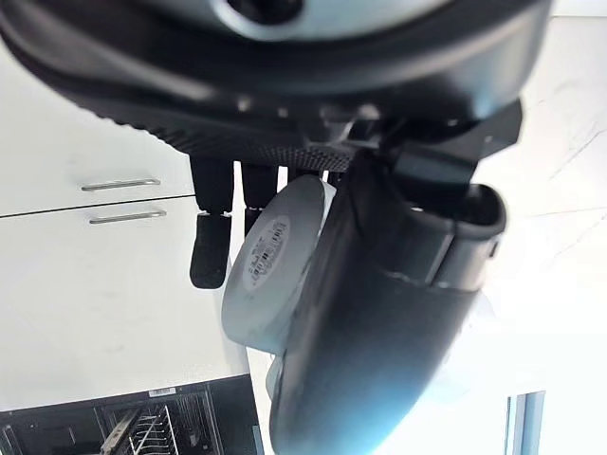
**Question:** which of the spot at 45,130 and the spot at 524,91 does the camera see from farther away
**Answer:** The spot at 524,91.

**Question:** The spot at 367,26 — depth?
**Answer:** 39 millimeters.

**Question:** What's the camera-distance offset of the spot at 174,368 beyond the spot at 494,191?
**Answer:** 624 millimeters.

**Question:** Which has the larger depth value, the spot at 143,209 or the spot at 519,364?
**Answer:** The spot at 519,364.

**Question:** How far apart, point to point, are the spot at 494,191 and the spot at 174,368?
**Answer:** 792 millimeters.

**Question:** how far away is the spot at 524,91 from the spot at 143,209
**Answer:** 974 millimeters.

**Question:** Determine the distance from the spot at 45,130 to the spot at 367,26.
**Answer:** 761 millimeters.

